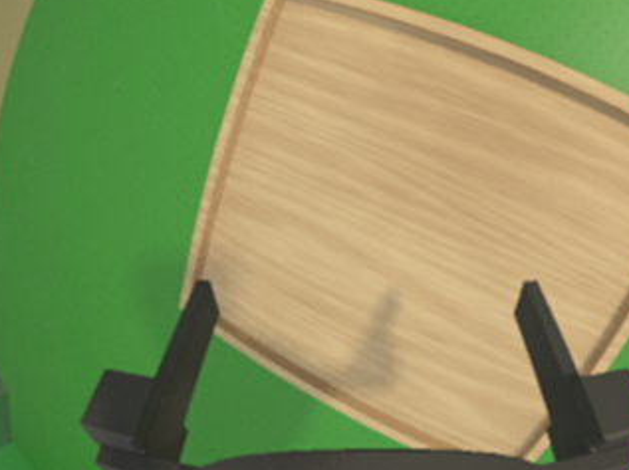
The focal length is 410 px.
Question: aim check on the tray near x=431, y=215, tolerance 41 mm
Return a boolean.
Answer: False

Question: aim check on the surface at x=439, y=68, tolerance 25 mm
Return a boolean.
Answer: False

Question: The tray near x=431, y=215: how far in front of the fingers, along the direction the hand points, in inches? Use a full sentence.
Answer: Depth-wise, along the approach, the tray near x=431, y=215 lies in front of the fingers by 4 in.

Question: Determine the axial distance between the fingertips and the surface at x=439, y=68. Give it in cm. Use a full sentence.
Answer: The along-axis distance from the fingertips to the surface at x=439, y=68 works out to 14 cm.

